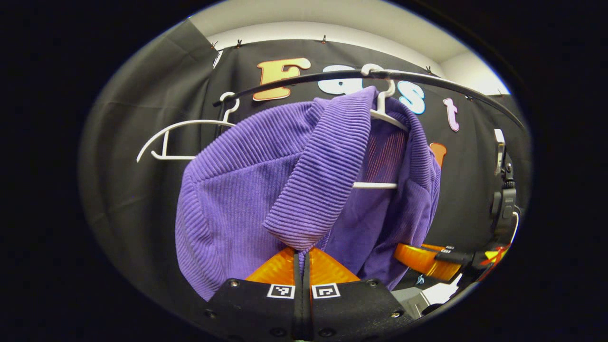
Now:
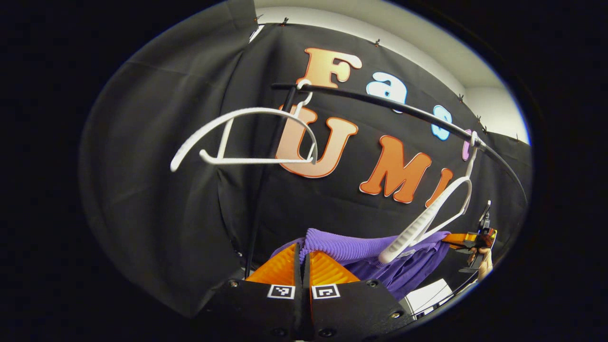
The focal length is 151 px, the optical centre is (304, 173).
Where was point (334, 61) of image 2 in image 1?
[284, 69]
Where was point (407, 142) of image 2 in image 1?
hidden
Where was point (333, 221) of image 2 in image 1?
hidden
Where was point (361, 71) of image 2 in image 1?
[311, 70]
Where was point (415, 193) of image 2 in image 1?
hidden
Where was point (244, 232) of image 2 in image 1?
hidden
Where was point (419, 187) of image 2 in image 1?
hidden
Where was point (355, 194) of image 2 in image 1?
hidden
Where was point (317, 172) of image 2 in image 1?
hidden
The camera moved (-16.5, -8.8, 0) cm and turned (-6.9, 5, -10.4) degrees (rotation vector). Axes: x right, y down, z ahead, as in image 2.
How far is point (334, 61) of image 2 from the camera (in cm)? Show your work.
Match in image 1: (284, 69)
Lens distortion: too large to triangulate
Depth ≈ 49.0 cm
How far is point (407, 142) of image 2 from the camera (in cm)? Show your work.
Match in image 1: hidden, so can't triangulate
Depth ≈ 55.8 cm
